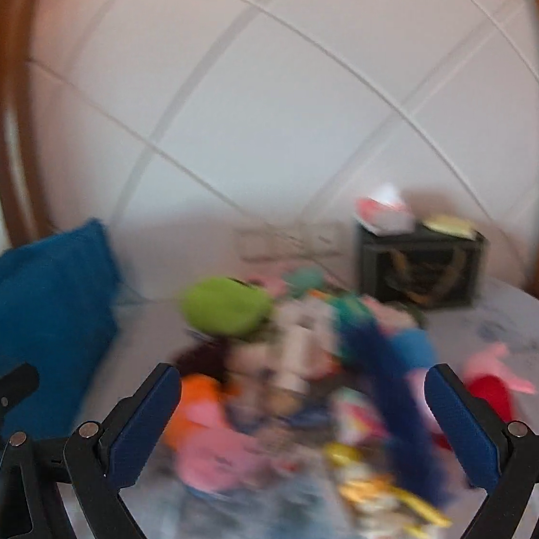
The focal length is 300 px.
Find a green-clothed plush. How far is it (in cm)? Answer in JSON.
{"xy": [219, 306], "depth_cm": 44.0}
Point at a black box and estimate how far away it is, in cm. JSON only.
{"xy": [427, 269], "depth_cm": 55.3}
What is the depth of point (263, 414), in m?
0.388
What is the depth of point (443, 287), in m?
0.569
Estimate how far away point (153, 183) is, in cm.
61.9
